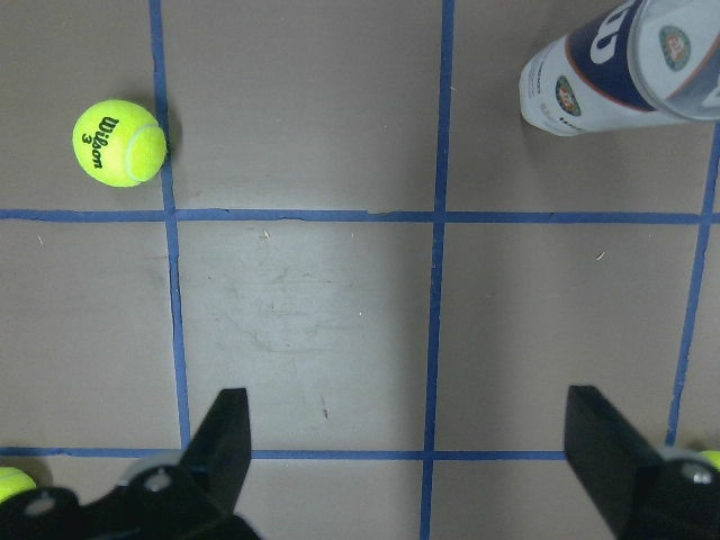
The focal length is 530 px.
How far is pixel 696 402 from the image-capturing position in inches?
20.14

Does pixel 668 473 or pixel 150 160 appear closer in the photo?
pixel 668 473

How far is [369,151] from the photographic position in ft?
1.489

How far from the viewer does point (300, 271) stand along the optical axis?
1.570 ft

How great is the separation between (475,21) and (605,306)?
27.8 cm

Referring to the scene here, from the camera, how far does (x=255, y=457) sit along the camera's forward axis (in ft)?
1.715

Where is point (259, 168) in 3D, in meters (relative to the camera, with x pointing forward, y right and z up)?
(0.457, -0.096, 0.087)

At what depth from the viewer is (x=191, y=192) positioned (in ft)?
1.514

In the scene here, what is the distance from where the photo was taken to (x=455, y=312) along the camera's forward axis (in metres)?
0.488

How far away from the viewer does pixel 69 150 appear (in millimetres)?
452

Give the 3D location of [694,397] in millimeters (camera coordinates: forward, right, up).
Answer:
(510, 316, -126)

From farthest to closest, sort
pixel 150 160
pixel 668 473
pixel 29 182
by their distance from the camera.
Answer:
pixel 29 182 → pixel 150 160 → pixel 668 473

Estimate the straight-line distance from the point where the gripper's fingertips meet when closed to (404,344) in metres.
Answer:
0.339

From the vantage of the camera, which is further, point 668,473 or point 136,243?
point 136,243

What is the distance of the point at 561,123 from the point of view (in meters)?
0.386

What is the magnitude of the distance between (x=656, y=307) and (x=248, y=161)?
1.296 ft

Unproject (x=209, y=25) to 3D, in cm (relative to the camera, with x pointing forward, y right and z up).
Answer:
(43.0, -13.1, 19.9)

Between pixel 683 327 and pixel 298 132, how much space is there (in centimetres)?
39.7

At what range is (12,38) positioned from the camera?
430mm

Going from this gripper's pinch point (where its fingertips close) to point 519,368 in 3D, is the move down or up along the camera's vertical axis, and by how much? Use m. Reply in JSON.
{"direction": "down", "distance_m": 0.057}

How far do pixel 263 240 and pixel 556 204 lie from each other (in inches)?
10.31

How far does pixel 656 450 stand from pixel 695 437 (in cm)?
50.7

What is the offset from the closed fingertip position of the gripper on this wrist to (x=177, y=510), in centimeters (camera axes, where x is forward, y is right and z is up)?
(-6.9, -4.4, -0.3)

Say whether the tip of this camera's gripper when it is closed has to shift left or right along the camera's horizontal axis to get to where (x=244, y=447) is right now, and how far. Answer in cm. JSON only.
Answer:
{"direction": "left", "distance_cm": 4.4}

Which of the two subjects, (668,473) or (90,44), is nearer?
(668,473)

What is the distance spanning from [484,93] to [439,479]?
371 mm

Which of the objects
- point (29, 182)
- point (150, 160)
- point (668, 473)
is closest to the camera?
point (668, 473)
